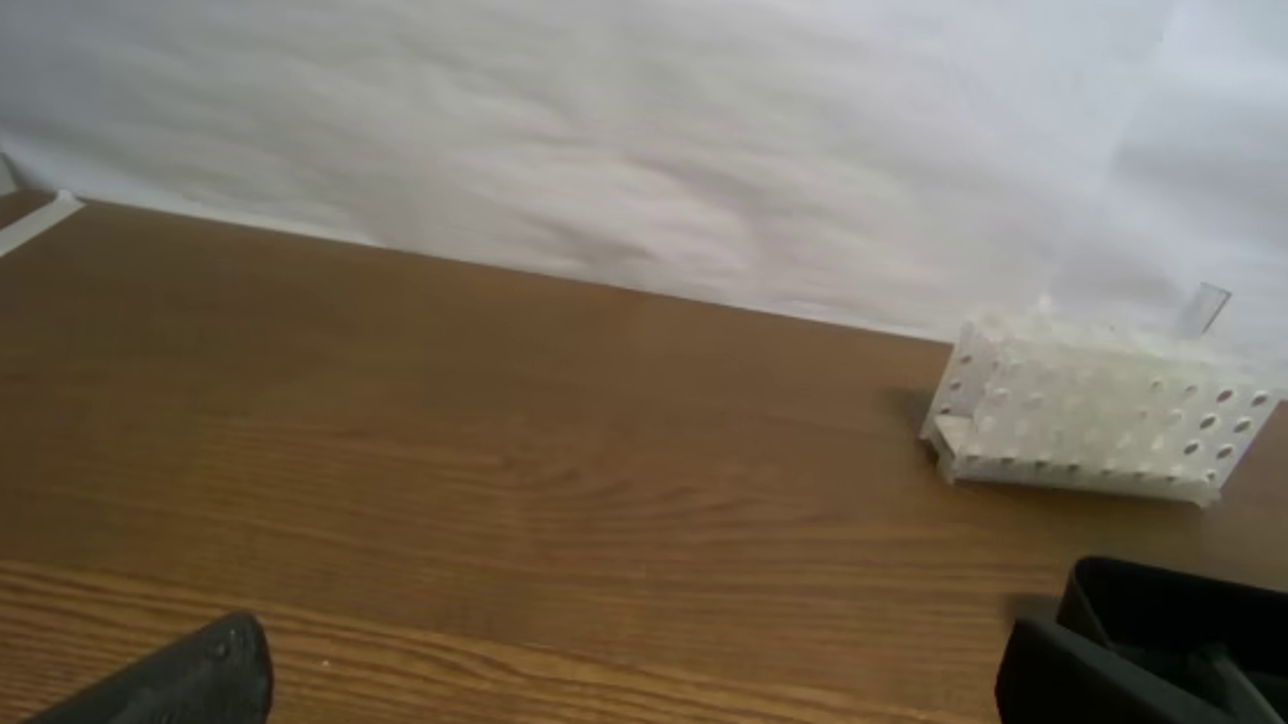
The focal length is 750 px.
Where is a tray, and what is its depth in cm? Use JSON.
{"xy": [1224, 639], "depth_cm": 33.9}
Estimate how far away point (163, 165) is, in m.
0.630
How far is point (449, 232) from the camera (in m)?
0.630
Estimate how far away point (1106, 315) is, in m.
0.613
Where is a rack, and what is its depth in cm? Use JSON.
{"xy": [1097, 403], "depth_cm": 44.0}
